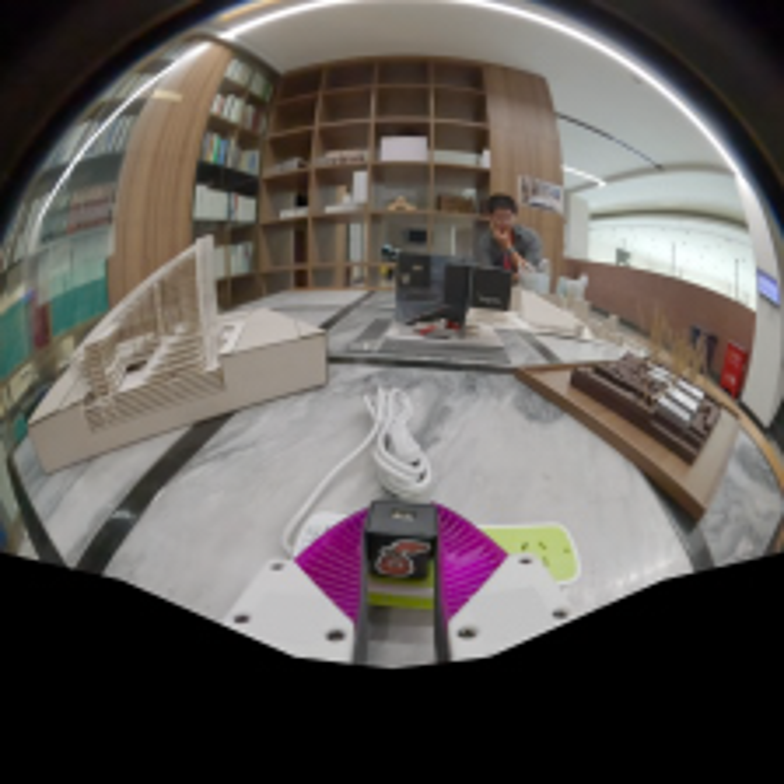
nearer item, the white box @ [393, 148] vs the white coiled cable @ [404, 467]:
The white coiled cable.
